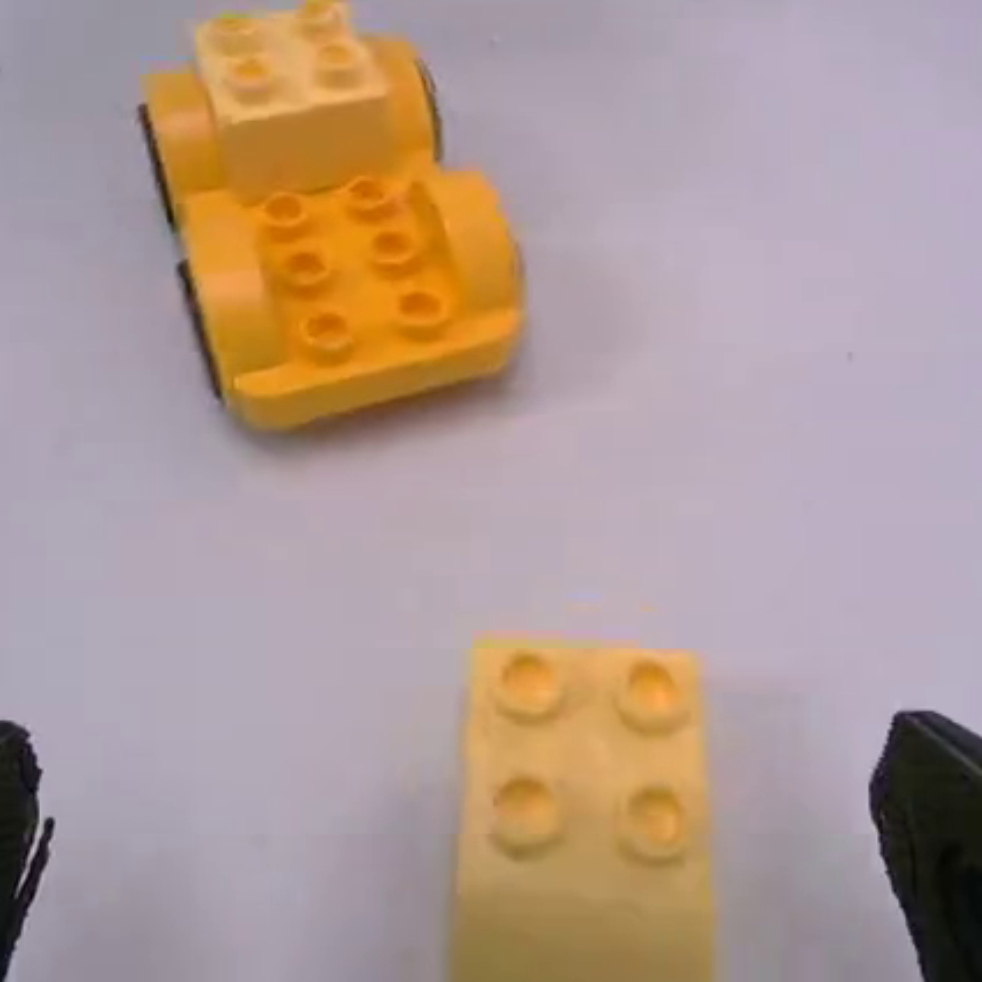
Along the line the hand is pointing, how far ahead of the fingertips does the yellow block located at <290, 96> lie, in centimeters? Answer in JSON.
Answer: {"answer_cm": 11.1}
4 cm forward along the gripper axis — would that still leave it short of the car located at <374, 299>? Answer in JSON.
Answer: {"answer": true}
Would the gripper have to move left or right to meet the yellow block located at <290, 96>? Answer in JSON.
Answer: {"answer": "left"}
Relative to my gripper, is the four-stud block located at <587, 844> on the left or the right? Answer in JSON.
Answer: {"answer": "right"}
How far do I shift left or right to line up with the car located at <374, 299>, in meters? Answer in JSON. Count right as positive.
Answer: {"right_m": -0.016}
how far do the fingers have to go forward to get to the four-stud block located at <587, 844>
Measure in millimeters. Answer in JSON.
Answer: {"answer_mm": 7}
